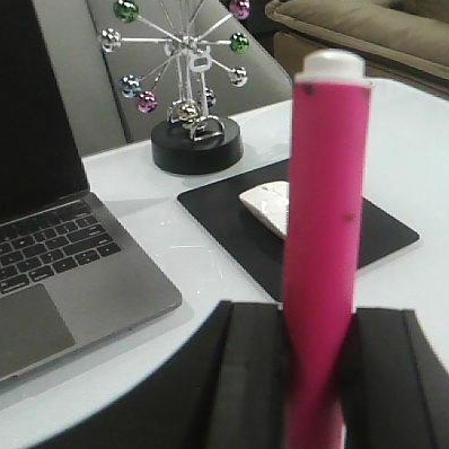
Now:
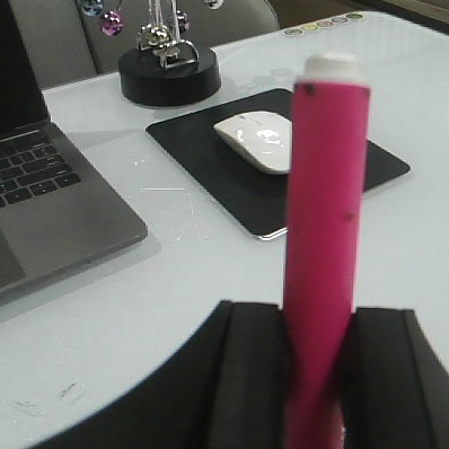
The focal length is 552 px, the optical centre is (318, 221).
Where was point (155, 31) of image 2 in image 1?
[185, 107]
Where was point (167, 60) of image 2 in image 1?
[196, 133]
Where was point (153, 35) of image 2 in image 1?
[184, 112]
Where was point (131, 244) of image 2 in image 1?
[168, 311]
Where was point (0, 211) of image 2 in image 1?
[49, 280]
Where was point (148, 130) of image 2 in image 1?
[178, 198]
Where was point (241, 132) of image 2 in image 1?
[265, 203]
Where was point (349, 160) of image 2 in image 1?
moved
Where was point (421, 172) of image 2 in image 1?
[429, 240]
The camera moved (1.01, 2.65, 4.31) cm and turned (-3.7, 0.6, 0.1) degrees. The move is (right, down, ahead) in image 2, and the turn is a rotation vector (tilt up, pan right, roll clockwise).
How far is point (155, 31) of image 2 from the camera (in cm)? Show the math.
Match in image 1: (185, 107)
Lens distortion: small
Without the rotation = (185, 107) rotated by (3.7, -0.6, -0.1) degrees = (176, 69)
Disparity in y = 69 - 31 = 38 px
Pixels from centre = 69 - 221 = -152 px
Depth = (focal length × move down - pixels from centre × move ahead) / disparity = (552 × 2.65 - (-152) × 4.31) / 38 = (1462.8 - (-655.12)) / 38 = 2117.92 / 38 = 55.7 cm
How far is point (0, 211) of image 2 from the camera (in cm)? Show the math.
Match in image 1: (49, 280)
Lens distortion: small
Without the rotation = (49, 280) rotated by (3.7, -0.6, -0.1) degrees = (43, 245)
Disparity in x = 43 - 0 = 43 px
Pixels from centre = 43 - 318 = -275 px
Depth = (focal length × move right - pixels from centre × move ahead) / disparity = (552 × 1.01 - (-275) × 4.31) / 43 = (557.52 - (-1185.25)) / 43 = 1742.77 / 43 = 40.5 cm
